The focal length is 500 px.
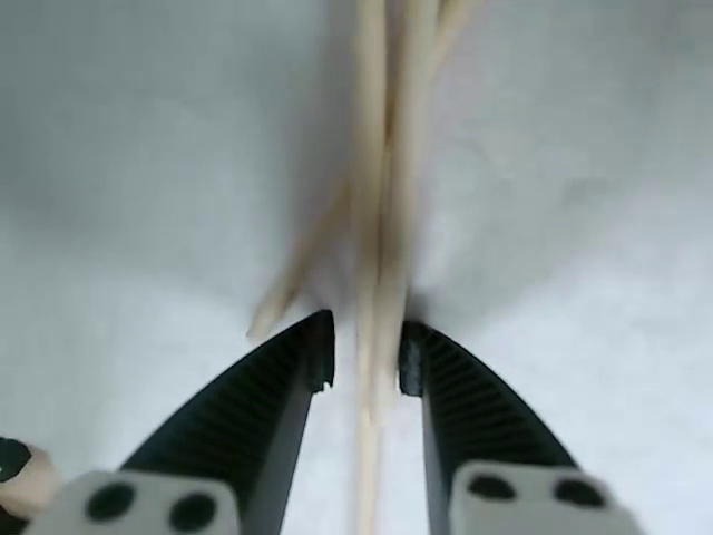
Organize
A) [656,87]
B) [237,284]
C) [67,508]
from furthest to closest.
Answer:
[237,284]
[656,87]
[67,508]

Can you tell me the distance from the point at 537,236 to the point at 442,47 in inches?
2.07

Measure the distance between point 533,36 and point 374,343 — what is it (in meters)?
0.086

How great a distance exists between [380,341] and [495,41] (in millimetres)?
81

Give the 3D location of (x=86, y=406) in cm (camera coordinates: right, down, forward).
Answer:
(-9.6, 4.8, 17.4)

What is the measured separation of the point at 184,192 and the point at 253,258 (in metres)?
0.025

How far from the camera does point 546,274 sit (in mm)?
135

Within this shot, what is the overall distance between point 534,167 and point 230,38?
0.078 meters

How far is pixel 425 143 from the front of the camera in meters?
0.121

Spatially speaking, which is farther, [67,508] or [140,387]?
[140,387]

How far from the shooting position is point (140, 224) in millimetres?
140

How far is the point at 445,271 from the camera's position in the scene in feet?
0.451

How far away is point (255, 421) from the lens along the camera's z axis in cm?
9.7

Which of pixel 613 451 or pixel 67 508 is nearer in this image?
pixel 67 508

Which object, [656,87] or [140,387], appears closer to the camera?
[656,87]

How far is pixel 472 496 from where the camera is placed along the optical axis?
0.075m

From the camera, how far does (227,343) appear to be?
15.7 cm

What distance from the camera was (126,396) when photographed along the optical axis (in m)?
0.170

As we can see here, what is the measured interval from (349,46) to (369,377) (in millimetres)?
90

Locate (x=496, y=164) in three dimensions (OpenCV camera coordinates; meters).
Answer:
(0.032, -0.025, 0.123)

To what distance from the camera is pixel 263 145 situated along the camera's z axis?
127mm

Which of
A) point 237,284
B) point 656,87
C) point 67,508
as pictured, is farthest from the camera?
point 237,284

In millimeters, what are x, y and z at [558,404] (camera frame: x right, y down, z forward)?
(59, 42, 154)
